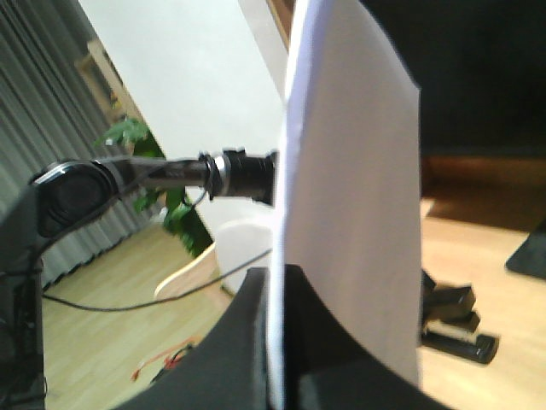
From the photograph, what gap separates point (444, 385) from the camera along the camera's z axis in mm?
467

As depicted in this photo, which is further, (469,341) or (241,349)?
(469,341)

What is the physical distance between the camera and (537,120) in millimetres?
503

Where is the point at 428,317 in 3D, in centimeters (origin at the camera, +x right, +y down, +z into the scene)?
(18.8, 15.6, 51.2)

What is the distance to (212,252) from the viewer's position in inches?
43.68

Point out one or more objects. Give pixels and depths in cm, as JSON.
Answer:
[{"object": "stapler", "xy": [452, 320], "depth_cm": 49.7}, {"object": "paper", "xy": [358, 189], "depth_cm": 15.7}]

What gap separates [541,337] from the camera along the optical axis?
0.47m

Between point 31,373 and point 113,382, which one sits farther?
point 113,382

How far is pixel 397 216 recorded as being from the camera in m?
0.19

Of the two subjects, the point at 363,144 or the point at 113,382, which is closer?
the point at 363,144

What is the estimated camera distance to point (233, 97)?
102.8 cm

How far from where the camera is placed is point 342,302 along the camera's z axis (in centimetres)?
13.6

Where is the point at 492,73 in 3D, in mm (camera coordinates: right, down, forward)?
(269, -140, 521)

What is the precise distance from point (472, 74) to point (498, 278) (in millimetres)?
278

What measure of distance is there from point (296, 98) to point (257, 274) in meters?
0.05

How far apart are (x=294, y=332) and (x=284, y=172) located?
34mm

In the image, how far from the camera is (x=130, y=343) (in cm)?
257.6

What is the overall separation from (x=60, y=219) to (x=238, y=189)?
190 mm
